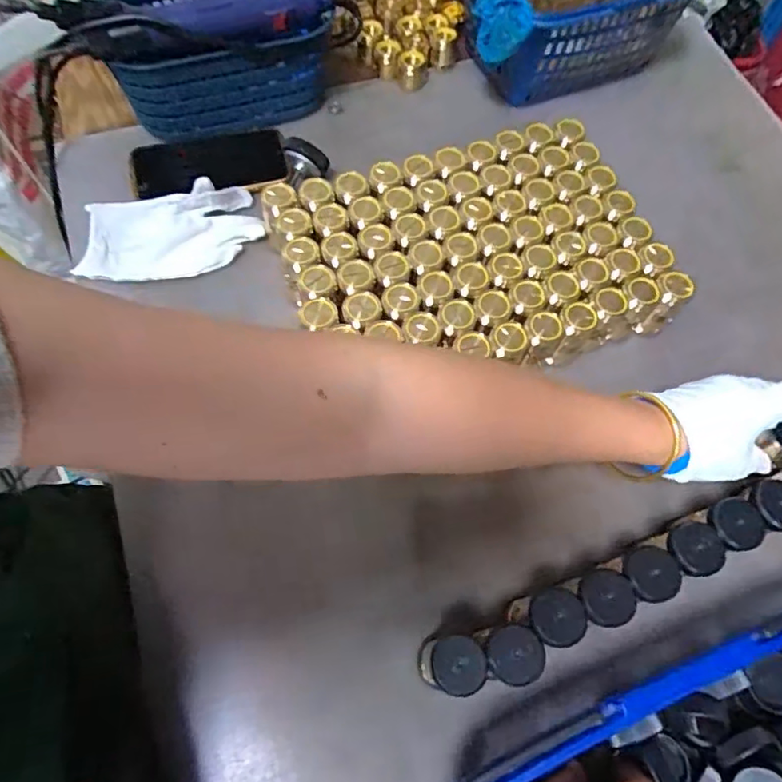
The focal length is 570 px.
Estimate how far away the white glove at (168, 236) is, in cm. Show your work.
Edge pixels: (71, 270), (263, 224)
Physical size ~ 18.4 cm
Size in pixels = sqrt((263 - 71)**2 + (270 - 224)**2) = 197 px
Distance = focal length * physical size / size in pixels = 570 * 18.4 / 197 = 53.2 cm
